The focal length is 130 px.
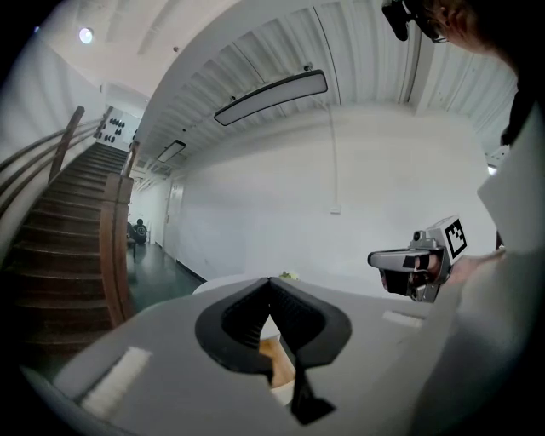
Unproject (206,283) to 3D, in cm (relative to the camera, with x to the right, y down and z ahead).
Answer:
(-37.2, 39.4, 65.2)

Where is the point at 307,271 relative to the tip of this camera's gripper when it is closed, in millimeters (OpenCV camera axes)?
(357, 487, 1070)

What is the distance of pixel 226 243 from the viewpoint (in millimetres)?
1754

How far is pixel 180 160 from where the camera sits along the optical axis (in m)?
2.834

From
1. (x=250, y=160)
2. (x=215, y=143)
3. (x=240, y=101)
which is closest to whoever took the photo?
(x=240, y=101)

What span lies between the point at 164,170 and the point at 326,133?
451.6 cm

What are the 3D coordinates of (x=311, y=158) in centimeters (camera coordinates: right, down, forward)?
(44.0, -62.5, 129.2)

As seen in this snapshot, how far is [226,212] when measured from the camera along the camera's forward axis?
181.3 centimetres

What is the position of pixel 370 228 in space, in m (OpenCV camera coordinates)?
(0.874, 0.108, 0.955)

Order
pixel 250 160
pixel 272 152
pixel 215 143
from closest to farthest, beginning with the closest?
1. pixel 272 152
2. pixel 250 160
3. pixel 215 143

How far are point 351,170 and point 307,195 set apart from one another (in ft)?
1.620

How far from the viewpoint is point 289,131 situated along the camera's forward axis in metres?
1.460

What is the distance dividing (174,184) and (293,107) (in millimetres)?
3426

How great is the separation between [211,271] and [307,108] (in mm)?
2735

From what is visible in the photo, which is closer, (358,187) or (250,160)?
(358,187)

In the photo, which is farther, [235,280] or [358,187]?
[358,187]

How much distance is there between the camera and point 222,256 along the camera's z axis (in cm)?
176.3

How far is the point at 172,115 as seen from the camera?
1.391 metres

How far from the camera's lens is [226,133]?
198.3cm

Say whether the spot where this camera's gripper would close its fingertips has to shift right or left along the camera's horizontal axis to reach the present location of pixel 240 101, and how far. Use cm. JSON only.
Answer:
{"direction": "left", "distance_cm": 29.7}

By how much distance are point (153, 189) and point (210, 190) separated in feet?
15.176

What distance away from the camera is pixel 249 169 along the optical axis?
67.10 inches

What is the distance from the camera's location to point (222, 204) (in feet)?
6.154

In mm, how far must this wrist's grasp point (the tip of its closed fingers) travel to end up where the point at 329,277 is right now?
1081

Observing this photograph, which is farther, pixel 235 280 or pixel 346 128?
pixel 346 128

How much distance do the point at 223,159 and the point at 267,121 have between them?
0.956m

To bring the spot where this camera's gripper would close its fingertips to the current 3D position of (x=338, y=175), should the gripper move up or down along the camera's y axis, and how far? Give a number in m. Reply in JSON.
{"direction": "up", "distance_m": 0.449}
